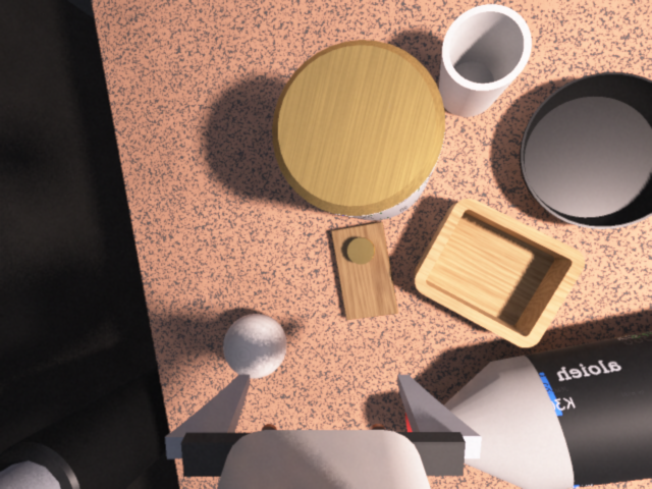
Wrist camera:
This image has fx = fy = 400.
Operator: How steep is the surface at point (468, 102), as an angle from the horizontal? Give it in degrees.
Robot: 87
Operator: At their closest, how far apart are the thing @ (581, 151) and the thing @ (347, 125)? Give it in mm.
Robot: 50
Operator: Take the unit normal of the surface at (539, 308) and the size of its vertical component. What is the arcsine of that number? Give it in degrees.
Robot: 1
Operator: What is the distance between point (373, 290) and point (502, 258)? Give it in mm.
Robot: 85
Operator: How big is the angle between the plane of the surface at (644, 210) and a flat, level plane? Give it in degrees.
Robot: 76
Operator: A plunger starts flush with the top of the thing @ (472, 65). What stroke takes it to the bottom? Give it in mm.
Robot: 55
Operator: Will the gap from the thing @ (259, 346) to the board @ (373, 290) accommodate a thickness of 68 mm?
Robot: No.
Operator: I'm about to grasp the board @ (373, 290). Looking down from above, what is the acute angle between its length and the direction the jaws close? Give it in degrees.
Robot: 80
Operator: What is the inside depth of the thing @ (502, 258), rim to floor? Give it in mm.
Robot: 27
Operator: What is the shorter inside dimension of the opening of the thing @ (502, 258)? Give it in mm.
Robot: 50
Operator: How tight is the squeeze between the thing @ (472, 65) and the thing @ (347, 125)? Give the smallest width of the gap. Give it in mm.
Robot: 19
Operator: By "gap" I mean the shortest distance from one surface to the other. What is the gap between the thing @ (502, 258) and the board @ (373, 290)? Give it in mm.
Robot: 14
